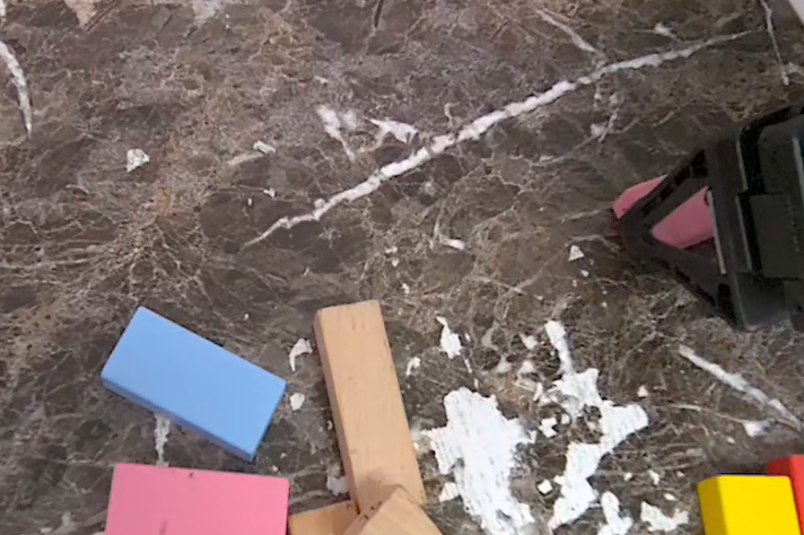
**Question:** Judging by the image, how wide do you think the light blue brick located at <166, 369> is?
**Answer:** 3.0 centimeters.

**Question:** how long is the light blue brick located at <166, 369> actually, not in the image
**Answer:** 6.1 centimeters.

